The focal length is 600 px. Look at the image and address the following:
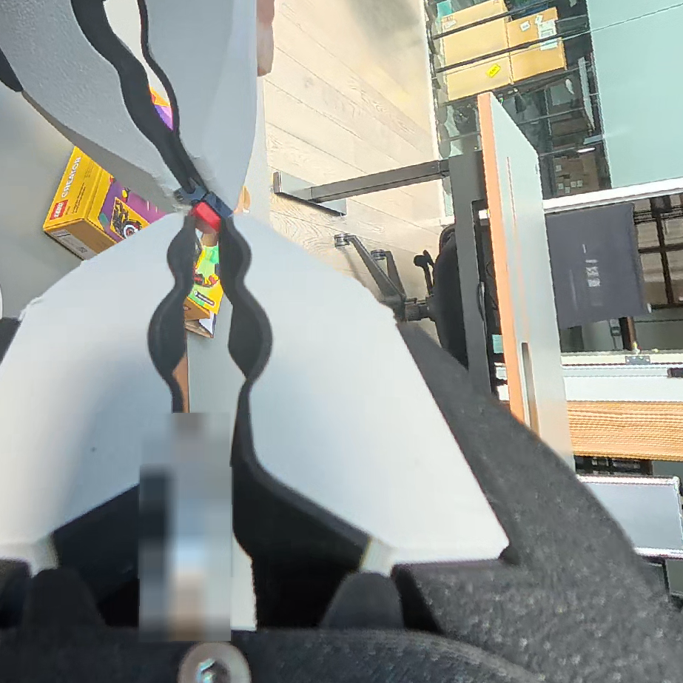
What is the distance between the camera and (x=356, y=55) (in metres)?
2.898

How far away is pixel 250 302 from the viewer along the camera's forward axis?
0.322ft

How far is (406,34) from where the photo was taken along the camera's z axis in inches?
144.23

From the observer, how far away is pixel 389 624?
0.206 ft

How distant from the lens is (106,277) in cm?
9.7

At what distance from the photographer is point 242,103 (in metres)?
0.131

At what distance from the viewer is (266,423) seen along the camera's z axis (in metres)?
0.079

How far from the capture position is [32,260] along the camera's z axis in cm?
37.6
